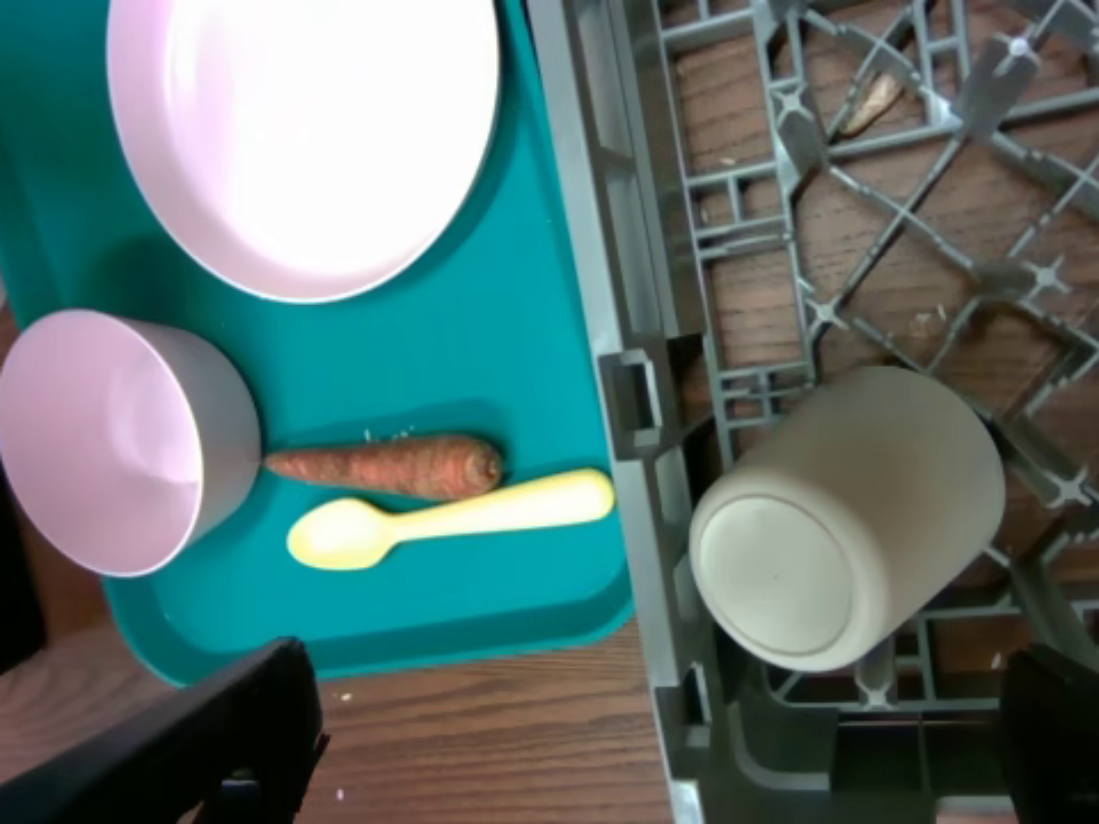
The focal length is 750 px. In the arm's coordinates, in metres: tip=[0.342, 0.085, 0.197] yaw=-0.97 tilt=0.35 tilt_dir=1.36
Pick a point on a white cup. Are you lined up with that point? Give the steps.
White cup: at (848, 518)
Where the gripper would land: (749, 488)
Offset right in the image ≈ 0.024 m
Offset up in the image ≈ -0.004 m
Image right, in the arm's axes = (cos(yaw), sin(yaw)) = (cos(-0.97), sin(-0.97)) = (0.565, -0.825)
Image up, in the arm's axes = (-sin(yaw), cos(yaw)) = (0.825, 0.565)
Move = offset right × image right + offset up × image up = 0.024 × (0.565, -0.825) + (-0.004) × (0.825, 0.565) = (0.010, -0.022) m
Target = tip + move = (0.342, 0.085) + (0.010, -0.022) = (0.352, 0.063) m
Length of the move = √(0.010² + (-0.022)²) = 0.024 m
Lined up (within 0.02 m)? 0.024 ≥ 0.02, so no
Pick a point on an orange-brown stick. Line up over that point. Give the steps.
Orange-brown stick: at (445, 468)
Where the gripper would land: (749, 488)
Offset right in the image ≈ -0.135 m
Offset up in the image ≈ -0.027 m (measured in the arm's xy plane; from this camera angle, the point appears above the landing spot)
Image right, in the arm's axes = (cos(yaw), sin(yaw)) = (cos(-0.97), sin(-0.97)) = (0.565, -0.825)
Image up, in the arm's axes = (-sin(yaw), cos(yaw)) = (0.825, 0.565)
Move = offset right × image right + offset up × image up = -0.135 × (0.565, -0.825) + (-0.027) × (0.825, 0.565) = (-0.099, 0.096) m
Target = tip + move = (0.342, 0.085) + (-0.099, 0.096) = (0.243, 0.181) m
Length of the move = √((-0.099)² + 0.096²) = 0.138 m
Lined up to begin with (within 0.02 m)? 0.138 ≥ 0.02, so no
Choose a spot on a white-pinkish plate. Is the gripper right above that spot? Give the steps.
White-pinkish plate: at (303, 106)
Where the gripper would land: (749, 488)
Offset right in the image ≈ -0.211 m
Offset up in the image ≈ 0.123 m
Image right, in the arm's axes = (cos(yaw), sin(yaw)) = (cos(-0.97), sin(-0.97)) = (0.565, -0.825)
Image up, in the arm's axes = (-sin(yaw), cos(yaw)) = (0.825, 0.565)
Move = offset right × image right + offset up × image up = -0.211 × (0.565, -0.825) + 0.123 × (0.825, 0.565) = (-0.018, 0.244) m
Target = tip + move = (0.342, 0.085) + (-0.018, 0.244) = (0.324, 0.329) m
Length of the move = √((-0.018)² + 0.244²) = 0.245 m
Lined up (within 0.02 m)? 0.245 ≥ 0.02, so no
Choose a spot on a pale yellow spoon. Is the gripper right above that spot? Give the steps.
Pale yellow spoon: at (349, 534)
Where the gripper would land: (749, 488)
Offset right in the image ≈ -0.192 m
Offset up in the image ≈ -0.065 m
Image right, in the arm's axes = (cos(yaw), sin(yaw)) = (cos(-0.97), sin(-0.97)) = (0.565, -0.825)
Image up, in the arm's axes = (-sin(yaw), cos(yaw)) = (0.825, 0.565)
Move = offset right × image right + offset up × image up = -0.192 × (0.565, -0.825) + (-0.065) × (0.825, 0.565) = (-0.162, 0.122) m
Target = tip + move = (0.342, 0.085) + (-0.162, 0.122) = (0.180, 0.207) m
Length of the move = √((-0.162)² + 0.122²) = 0.203 m
Lined up (within 0.02 m)? 0.203 ≥ 0.02, so no
